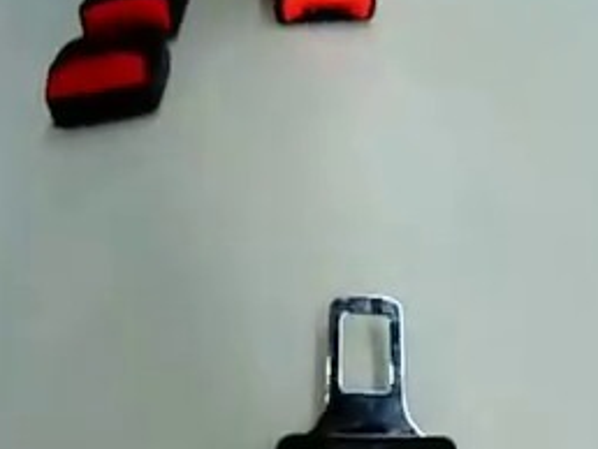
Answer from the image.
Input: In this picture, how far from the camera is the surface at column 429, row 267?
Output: 16.3 cm
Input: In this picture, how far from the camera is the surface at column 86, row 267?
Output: 16.6 cm
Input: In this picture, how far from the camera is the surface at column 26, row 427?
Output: 13.4 cm
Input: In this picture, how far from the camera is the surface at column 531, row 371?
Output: 14.1 cm
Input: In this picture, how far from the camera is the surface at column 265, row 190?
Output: 18.2 cm
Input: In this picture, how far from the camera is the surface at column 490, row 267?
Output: 16.3 cm
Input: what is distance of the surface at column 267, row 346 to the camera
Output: 14.8 cm
